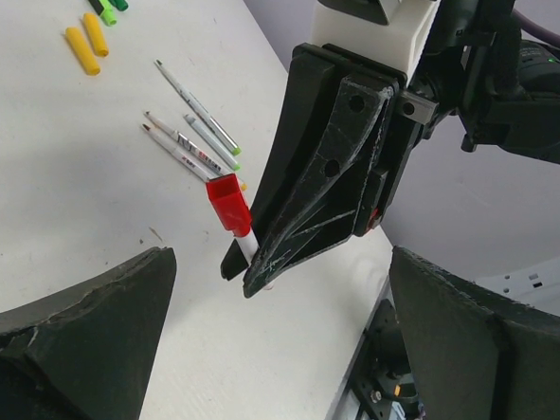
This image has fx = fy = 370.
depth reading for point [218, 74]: 50.4 cm
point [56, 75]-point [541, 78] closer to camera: point [541, 78]
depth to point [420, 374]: 11.5 cm
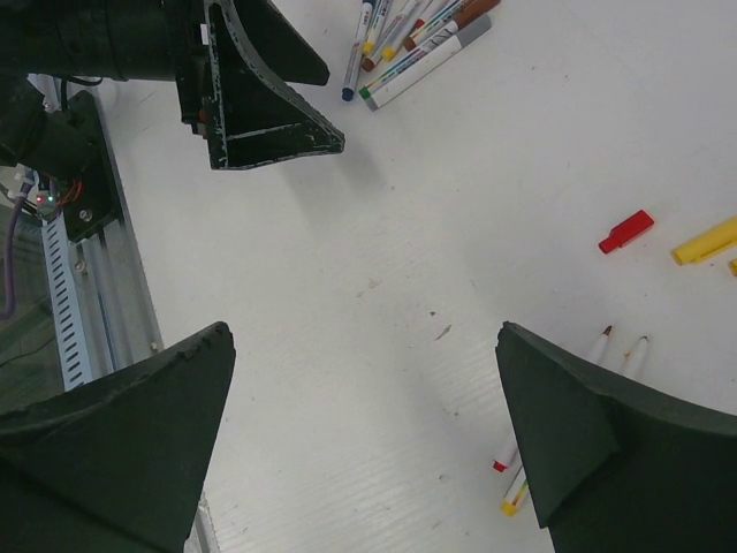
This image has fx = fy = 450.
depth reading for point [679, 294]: 27.9 cm
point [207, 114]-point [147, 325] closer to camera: point [207, 114]
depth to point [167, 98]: 49.8 cm
